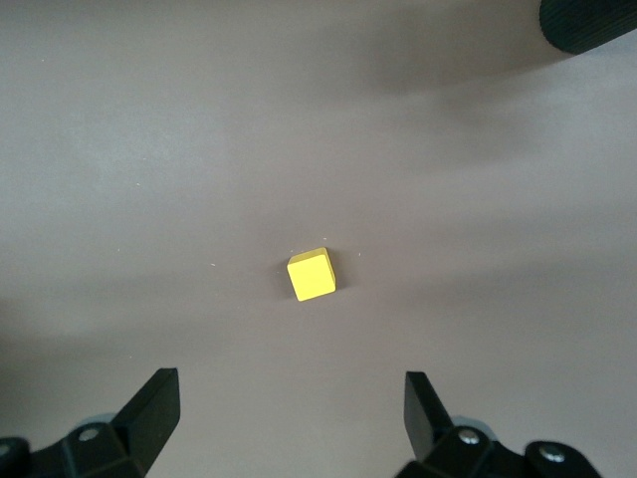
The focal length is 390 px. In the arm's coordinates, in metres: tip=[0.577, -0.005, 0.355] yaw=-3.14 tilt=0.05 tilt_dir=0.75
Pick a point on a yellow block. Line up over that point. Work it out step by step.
Yellow block: pixel (311, 271)
Spot straight below the gripper: (319, 247)
Gap right in the picture ≈ -0.010 m
Gap up in the picture ≈ -0.025 m
Picture right, in the arm's axes = (cos(yaw), sin(yaw)) = (cos(-3.14), sin(-3.14)) = (-1.000, -0.002)
Picture up, in the arm's axes = (-sin(yaw), cos(yaw)) = (0.002, -1.000)
Move = gap right × picture right + gap up × picture up = -0.010 × (-1.000, -0.002) + (-0.025) × (0.002, -1.000) = (0.010, 0.025) m
Goal = tip + move = (0.577, -0.005) + (0.010, 0.025) = (0.587, 0.020) m
Distance to move = √(0.010² + 0.025²) = 0.027 m
Lined up before moving (within 0.02 m)? 0.027 ≥ 0.02, so no
